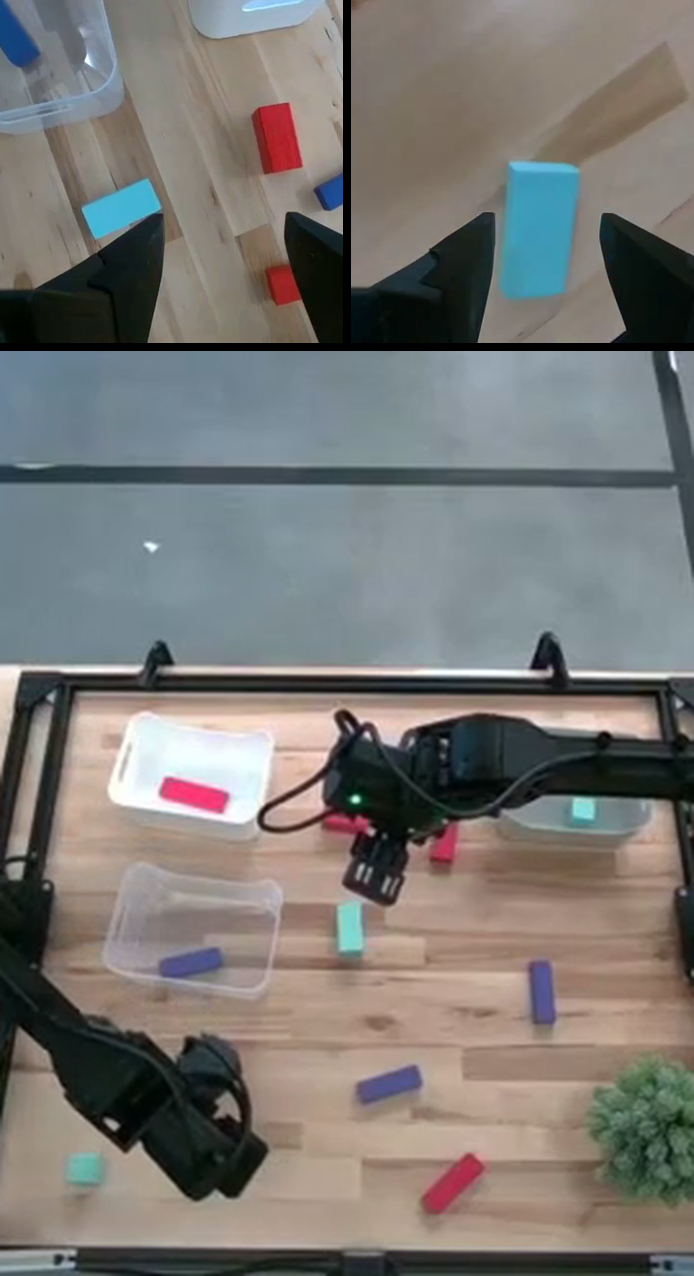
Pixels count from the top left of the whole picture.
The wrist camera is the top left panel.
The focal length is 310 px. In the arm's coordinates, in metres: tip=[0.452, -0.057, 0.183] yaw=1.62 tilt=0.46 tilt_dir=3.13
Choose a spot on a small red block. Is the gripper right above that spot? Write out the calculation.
Small red block: pixel (279, 282)
Going straight down, the gripper lands at: (204, 212)
Offset right in the picture ≈ 0.068 m
Offset up in the picture ≈ -0.063 m
Picture right, in the arm's axes = (cos(yaw), sin(yaw)) = (cos(1.62), sin(1.62)) = (-0.049, 0.999)
Picture up, in the arm's axes = (-sin(yaw), cos(yaw)) = (-0.999, -0.049)
Move = offset right * picture right + offset up * picture up = 0.068 * (-0.049, 0.999) + (-0.063) * (-0.999, -0.049) = (0.060, 0.071) m
Goal = tip + move = (0.452, -0.057) + (0.060, 0.071) = (0.512, 0.014) m
Length of the move = sqrt(0.060^2 + 0.071^2) = 0.093 m
Lined up (within 0.02 m)? 0.093 >= 0.02, so no
